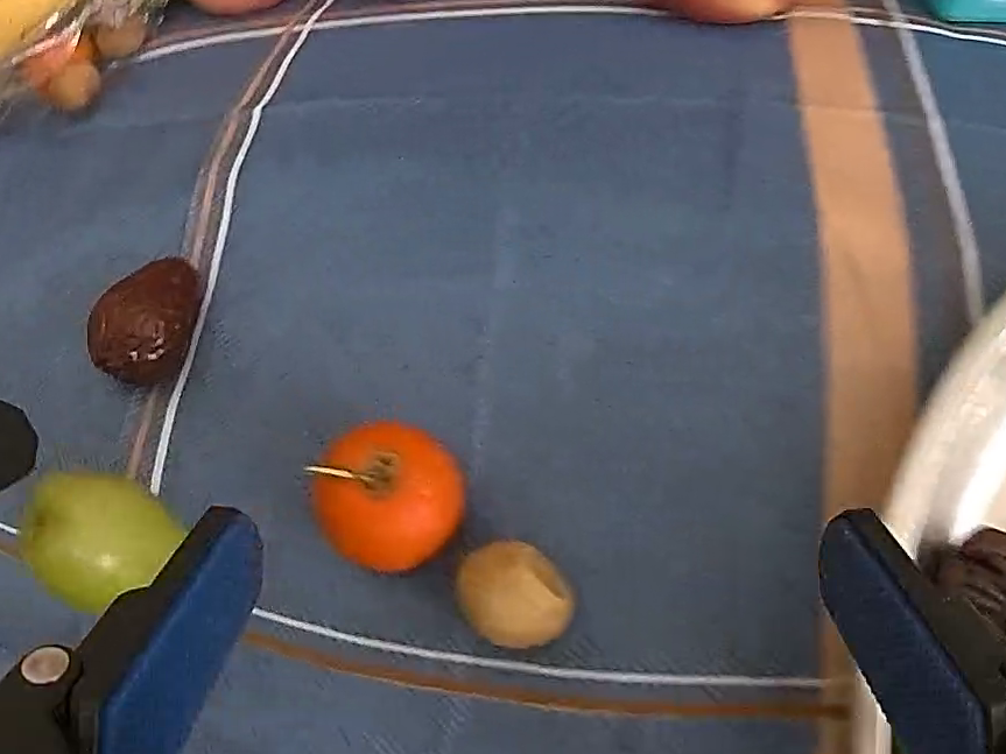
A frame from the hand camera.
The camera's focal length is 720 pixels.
The orange fruit near [386, 485] measures 34 mm across.
The green fruit near [95, 533] appears at a camera distance of 140 mm.
From the camera's viewpoint, the farther of the small brown fruit near [140, 328] and the orange fruit near [386, 485] is the small brown fruit.
